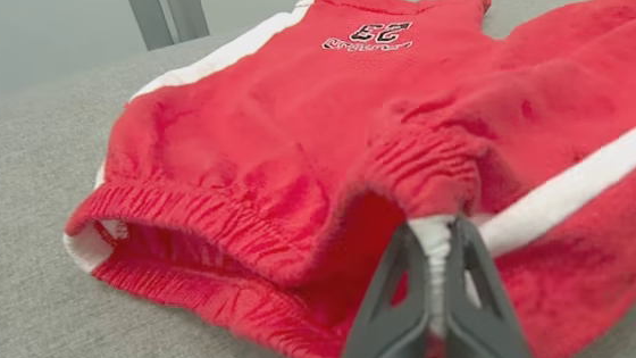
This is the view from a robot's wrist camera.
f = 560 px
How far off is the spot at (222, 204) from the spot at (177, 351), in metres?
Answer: approximately 0.054 m
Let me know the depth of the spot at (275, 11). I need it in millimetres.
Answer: approximately 782 mm
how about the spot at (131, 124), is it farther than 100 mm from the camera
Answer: yes
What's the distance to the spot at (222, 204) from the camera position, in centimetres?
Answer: approximately 20.4 cm
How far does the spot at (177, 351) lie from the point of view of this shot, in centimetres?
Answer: approximately 20.2 cm
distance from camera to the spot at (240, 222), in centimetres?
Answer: approximately 19.6 cm
